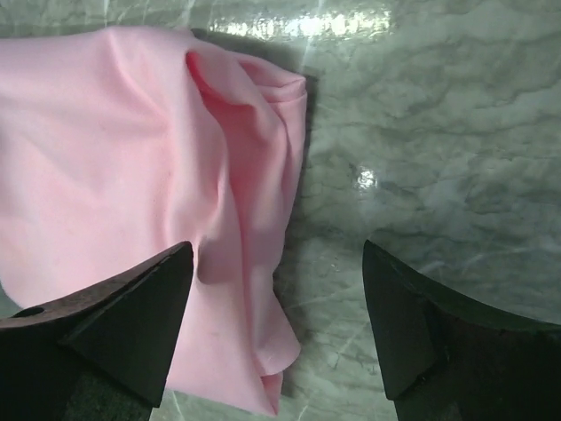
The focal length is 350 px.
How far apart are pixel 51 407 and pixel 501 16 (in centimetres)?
14.7

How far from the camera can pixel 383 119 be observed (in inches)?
4.97

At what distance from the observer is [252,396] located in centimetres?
17.2

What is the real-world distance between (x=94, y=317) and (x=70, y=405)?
0.017 m

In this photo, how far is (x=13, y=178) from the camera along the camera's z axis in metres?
0.216

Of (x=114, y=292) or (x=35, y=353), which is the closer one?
(x=35, y=353)

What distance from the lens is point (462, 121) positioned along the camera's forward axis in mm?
114

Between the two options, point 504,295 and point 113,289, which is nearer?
point 113,289

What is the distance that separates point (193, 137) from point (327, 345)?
124 millimetres

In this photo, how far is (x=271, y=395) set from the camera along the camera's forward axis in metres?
0.181

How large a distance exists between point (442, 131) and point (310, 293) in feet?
0.318

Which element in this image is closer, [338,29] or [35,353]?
[35,353]

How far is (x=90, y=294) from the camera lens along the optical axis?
3.52 inches

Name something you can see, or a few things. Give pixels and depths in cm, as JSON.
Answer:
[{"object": "marble table", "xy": [442, 130], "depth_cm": 11.8}]

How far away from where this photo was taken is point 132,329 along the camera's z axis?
0.094 metres

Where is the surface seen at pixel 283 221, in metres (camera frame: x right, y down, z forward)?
(0.001, 0.005, 0.152)

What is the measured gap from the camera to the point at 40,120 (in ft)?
0.578

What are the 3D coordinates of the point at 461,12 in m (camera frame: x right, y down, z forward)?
(0.055, -0.060, 0.103)
